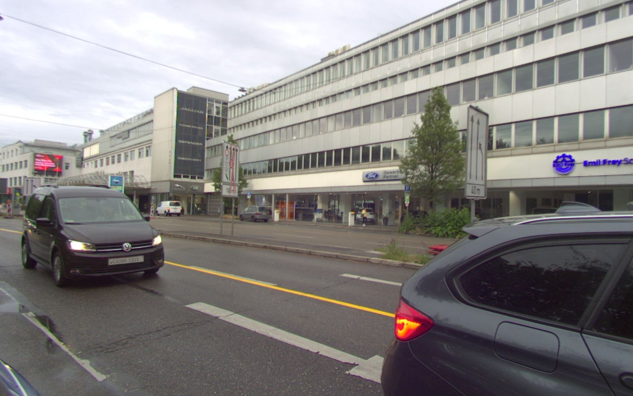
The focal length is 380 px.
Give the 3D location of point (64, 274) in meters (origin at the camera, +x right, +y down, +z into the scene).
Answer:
(-4.28, 1.26, 6.59)

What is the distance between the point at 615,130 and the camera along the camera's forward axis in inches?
972

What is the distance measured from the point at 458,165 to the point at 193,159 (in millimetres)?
46916

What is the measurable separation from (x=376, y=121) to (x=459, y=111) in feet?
28.8

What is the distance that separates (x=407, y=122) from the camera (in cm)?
3080

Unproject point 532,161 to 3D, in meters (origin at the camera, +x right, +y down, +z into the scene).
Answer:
(13.22, -2.15, 23.17)

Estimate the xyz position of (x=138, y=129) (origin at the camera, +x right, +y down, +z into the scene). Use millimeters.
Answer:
(-33112, -12362, 71510)

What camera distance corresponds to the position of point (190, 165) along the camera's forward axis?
60.8 metres

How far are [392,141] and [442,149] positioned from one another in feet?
26.6

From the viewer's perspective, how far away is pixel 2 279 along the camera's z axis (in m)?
7.47

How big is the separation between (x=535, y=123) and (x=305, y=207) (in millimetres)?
41416

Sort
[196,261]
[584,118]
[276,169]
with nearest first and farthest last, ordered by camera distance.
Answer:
1. [196,261]
2. [584,118]
3. [276,169]

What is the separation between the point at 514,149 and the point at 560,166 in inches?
118

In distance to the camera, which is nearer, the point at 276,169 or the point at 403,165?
the point at 403,165

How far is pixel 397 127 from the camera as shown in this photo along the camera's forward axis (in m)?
31.5

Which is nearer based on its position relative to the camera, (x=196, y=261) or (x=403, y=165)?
(x=196, y=261)

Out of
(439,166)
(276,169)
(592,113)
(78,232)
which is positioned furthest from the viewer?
(276,169)

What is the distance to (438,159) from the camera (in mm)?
25588

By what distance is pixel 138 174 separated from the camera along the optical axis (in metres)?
70.0

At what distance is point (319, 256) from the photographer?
10527mm

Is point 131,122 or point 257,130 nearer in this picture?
point 257,130

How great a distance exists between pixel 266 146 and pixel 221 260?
39.3m

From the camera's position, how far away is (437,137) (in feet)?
81.6
